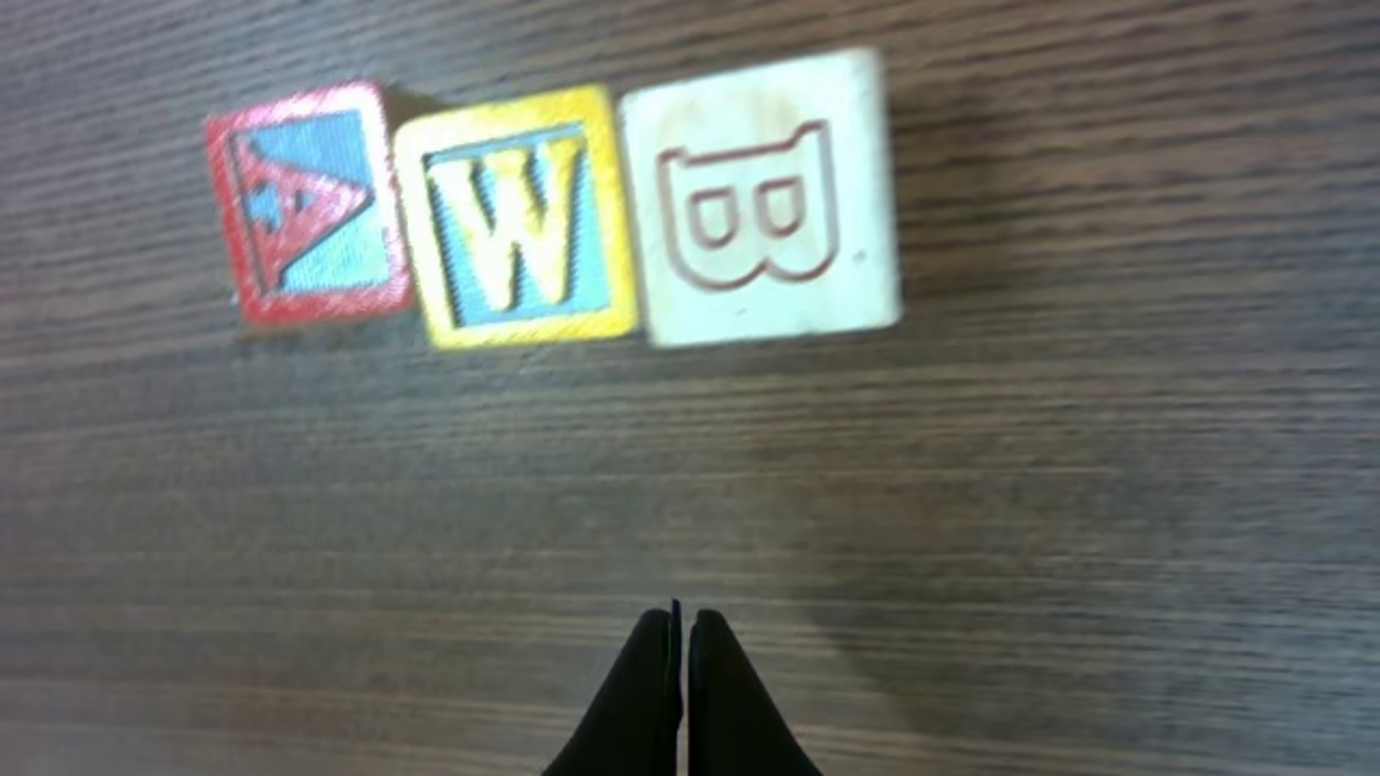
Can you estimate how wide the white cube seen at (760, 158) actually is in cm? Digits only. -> 2.9
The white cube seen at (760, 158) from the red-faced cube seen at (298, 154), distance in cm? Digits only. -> 6.2
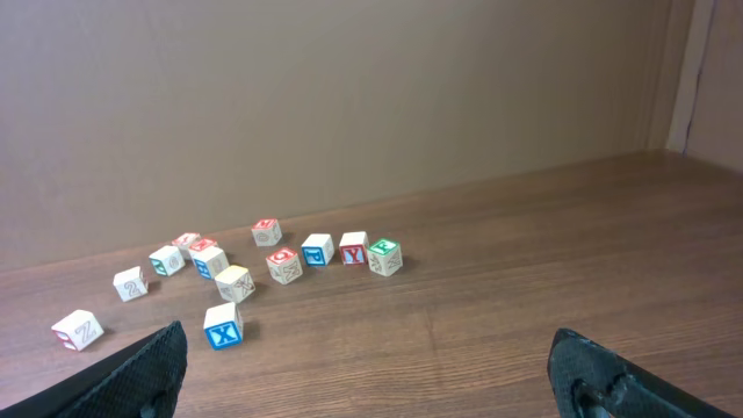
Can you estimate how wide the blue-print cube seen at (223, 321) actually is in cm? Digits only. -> 3.4
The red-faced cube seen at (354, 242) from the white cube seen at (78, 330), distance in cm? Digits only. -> 31.8
